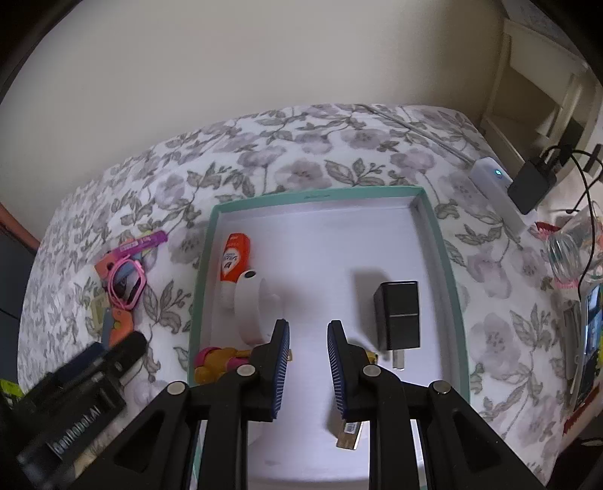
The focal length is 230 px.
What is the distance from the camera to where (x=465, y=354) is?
0.146 m

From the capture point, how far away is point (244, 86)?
1.092ft

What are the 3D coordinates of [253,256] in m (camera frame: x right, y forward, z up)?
(-0.054, 0.239, 0.009)

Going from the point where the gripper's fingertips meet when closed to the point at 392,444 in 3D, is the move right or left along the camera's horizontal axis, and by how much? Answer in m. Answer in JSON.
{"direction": "right", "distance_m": 0.021}

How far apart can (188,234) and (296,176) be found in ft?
0.519

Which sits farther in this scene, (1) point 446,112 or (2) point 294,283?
(1) point 446,112

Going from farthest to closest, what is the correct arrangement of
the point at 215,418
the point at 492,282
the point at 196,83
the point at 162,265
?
the point at 196,83 > the point at 162,265 > the point at 492,282 > the point at 215,418

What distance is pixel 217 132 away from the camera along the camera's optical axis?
0.368 meters

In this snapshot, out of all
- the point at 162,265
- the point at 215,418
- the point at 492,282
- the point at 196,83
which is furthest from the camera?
the point at 196,83

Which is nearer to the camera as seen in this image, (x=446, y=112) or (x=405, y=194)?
(x=405, y=194)

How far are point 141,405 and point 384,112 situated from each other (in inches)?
22.49

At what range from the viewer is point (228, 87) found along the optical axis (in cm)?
32.9

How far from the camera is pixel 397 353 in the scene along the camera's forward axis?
0.513 ft

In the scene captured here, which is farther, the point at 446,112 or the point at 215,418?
the point at 446,112

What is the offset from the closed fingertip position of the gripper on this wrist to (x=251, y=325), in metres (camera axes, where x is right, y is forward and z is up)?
(-0.041, 0.037, -0.009)

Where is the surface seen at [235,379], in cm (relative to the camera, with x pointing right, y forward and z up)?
(-2.5, 7.3, -4.1)

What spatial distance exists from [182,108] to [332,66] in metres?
0.309

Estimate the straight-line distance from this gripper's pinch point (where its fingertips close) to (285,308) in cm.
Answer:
8.5

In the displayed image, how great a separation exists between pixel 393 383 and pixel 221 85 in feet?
1.642

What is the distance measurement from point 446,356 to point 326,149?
0.297m

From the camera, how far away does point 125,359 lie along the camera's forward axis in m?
0.104

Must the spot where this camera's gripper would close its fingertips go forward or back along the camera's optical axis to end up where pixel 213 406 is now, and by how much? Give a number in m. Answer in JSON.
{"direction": "back", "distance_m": 0.070}

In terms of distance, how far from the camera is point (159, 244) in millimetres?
271

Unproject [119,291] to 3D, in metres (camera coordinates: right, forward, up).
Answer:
(-0.248, 0.235, -0.034)

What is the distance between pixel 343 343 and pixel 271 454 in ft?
0.504

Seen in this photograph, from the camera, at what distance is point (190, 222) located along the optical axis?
0.277m

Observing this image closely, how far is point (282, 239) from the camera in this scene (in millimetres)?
243
